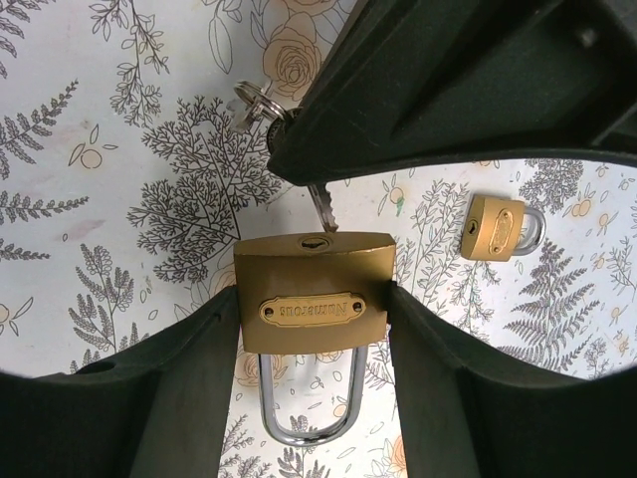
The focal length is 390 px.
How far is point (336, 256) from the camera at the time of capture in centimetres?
13.2

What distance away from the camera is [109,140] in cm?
15.1

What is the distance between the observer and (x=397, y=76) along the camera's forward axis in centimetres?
9.3

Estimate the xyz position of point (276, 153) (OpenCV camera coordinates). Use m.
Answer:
(-0.012, -0.025, 0.110)

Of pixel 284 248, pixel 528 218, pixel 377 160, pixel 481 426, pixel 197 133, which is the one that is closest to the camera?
pixel 481 426

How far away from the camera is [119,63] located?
14.5 centimetres

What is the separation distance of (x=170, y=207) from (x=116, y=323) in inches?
2.27

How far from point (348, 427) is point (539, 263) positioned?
168 mm

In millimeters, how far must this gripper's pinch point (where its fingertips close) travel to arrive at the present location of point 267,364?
37

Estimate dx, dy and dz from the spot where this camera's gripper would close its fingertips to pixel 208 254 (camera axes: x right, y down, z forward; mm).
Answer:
(-49, -14, 29)

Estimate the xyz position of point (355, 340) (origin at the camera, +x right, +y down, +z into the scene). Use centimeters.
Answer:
(1.4, 3.7, 14.8)

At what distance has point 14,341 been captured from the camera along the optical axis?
160 mm

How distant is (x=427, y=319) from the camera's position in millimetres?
107

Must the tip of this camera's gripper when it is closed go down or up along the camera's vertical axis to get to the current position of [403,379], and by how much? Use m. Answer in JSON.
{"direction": "down", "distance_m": 0.022}

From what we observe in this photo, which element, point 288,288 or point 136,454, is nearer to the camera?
point 136,454

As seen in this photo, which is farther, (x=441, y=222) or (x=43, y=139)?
(x=441, y=222)

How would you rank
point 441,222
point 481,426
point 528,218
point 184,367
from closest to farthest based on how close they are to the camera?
point 481,426, point 184,367, point 441,222, point 528,218

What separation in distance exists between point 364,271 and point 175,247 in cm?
8.7

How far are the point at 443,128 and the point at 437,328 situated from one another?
5.2 cm

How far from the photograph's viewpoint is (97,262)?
6.39 inches

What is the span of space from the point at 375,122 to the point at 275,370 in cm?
15.2

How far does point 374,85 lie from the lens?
9.5 cm

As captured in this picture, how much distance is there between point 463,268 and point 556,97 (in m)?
0.15

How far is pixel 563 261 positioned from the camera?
26.4 centimetres

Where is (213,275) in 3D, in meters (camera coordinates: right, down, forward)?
(-0.049, 0.015, 0.182)

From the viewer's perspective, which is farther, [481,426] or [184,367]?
[184,367]

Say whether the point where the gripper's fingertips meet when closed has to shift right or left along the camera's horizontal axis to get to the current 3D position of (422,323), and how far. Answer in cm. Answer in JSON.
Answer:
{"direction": "right", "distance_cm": 2.9}
